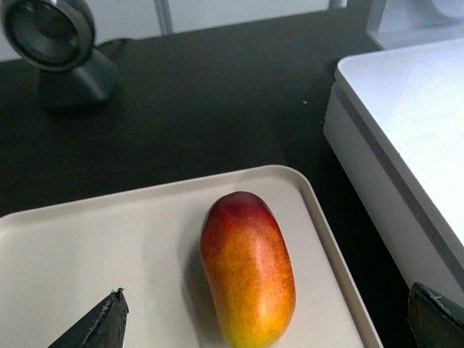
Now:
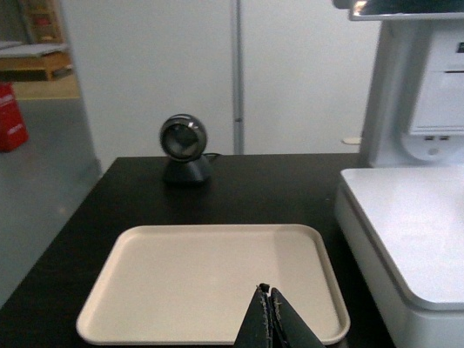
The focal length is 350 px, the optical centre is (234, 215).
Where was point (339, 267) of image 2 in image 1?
[348, 240]
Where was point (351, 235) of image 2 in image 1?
[366, 186]
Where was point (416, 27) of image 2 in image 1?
out of view
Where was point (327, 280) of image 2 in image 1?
[336, 274]
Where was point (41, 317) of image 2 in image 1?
out of view
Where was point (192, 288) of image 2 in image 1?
hidden
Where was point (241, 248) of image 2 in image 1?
[186, 226]
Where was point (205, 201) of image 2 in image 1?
[115, 136]
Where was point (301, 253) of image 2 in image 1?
[285, 222]
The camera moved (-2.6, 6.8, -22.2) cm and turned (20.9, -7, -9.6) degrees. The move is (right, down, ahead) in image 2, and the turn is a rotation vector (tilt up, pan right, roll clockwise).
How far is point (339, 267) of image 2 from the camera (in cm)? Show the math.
In image 1: (348, 240)
Lens distortion: small
Without the rotation = (348, 240) rotated by (-20.9, 7, 9.6) degrees = (396, 410)
Shift in y = 410 − 267 = 143 px
Pixels from centre = 410 − 215 = 195 px
Depth = (focal length × move down − pixels from centre × move ahead) / shift = (350 × 6.8 − 195 × (-22.2)) / 143 = (2380 − (-4329)) / 143 = 6709 / 143 = 46.9 cm
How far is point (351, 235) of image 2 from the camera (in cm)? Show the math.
In image 1: (366, 186)
Lens distortion: small
Without the rotation = (366, 186) rotated by (-20.9, 7, 9.6) degrees = (418, 348)
Shift in y = 348 − 235 = 113 px
Pixels from centre = 348 − 215 = 133 px
Depth = (focal length × move down − pixels from centre × move ahead) / shift = (350 × 6.8 − 133 × (-22.2)) / 113 = (2380 − (-2952.6)) / 113 = 5332.6 / 113 = 47.2 cm
